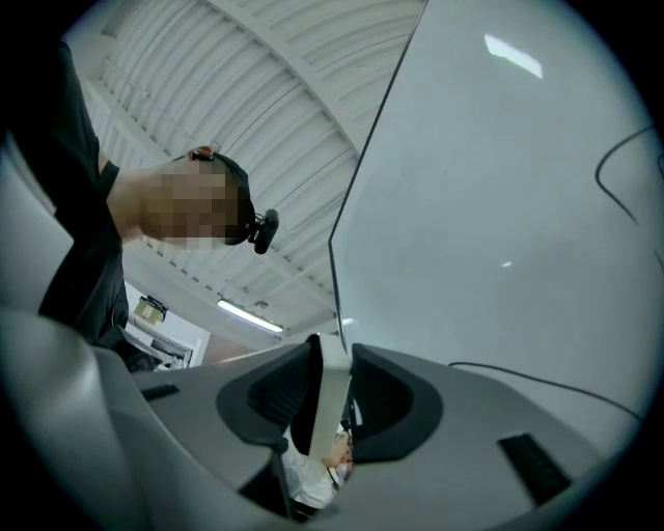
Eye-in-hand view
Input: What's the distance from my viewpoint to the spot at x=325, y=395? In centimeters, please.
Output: Its depth is about 8.5 cm.
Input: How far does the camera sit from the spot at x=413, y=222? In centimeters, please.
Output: Looks like 16.0 cm.
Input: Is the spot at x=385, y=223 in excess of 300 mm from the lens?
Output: Nope.
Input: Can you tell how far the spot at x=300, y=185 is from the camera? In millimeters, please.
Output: About 1492 mm.
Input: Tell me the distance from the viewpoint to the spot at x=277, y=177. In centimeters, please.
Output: About 142.1 cm from the camera.
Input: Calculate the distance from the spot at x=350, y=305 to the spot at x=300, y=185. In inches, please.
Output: Roughly 60.8 in.
